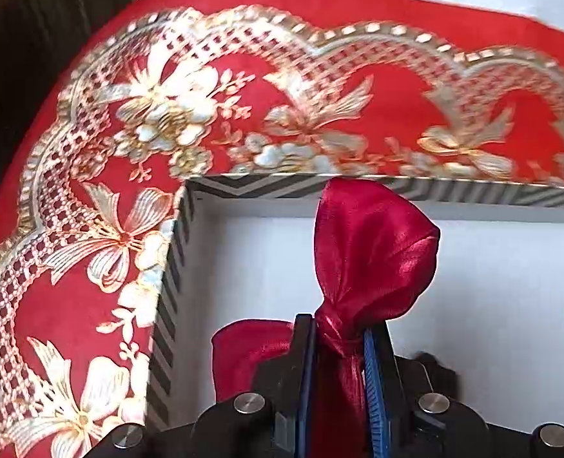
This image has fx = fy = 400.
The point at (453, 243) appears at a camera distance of 0.207 m.
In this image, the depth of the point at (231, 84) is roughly 0.262 m.
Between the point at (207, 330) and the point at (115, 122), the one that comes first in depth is the point at (207, 330).
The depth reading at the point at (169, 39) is 0.273 m.
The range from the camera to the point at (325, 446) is 0.103 m.
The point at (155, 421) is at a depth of 0.138 m.
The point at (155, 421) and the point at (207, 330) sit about 0.057 m from each other.
